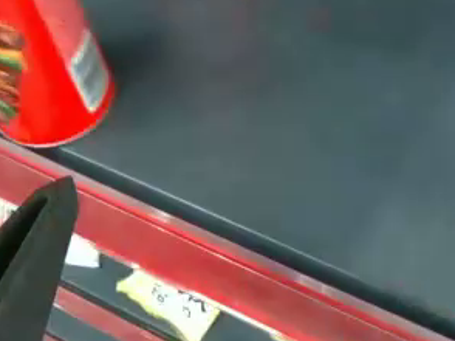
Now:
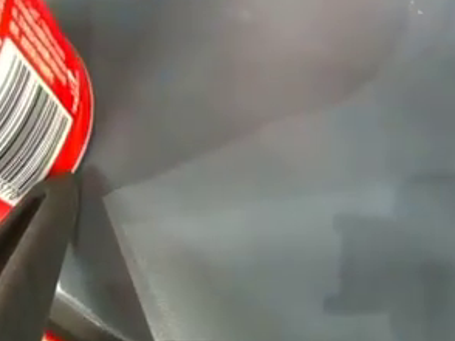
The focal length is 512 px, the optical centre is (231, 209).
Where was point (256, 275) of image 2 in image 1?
[184, 136]
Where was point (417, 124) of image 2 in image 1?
[259, 70]
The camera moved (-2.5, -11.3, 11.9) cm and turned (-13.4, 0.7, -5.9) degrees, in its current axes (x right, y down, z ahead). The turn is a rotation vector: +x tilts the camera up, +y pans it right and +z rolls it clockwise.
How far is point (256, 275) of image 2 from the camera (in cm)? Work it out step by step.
In image 1: (184, 136)
Lens distortion: small
With the camera's turn undone = (184, 136) rotated by (13.4, -0.7, 5.9) degrees = (189, 2)
Disparity in y = 2 - 275 = -273 px
Pixels from centre = 2 - 209 = -207 px
Depth = (focal length × move down - pixels from centre × move ahead) / disparity = (512 × (-11.3) - (-207) × 11.9) / (-273) = (-5785.6 - (-2463.3)) / (-273) = -3322.3 / (-273) = 12.2 cm
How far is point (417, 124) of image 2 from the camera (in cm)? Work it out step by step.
In image 1: (259, 70)
Lens distortion: small
With the camera's turn undone = (259, 70) rotated by (13.4, -0.7, 5.9) degrees = (277, -66)
Disparity in y = -66 - 124 = -190 px
Pixels from centre = -66 - 209 = -275 px
Depth = (focal length × move down - pixels from centre × move ahead) / disparity = (512 × (-11.3) - (-275) × 11.9) / (-190) = (-5785.6 - (-3272.5)) / (-190) = -2513.1 / (-190) = 13.2 cm
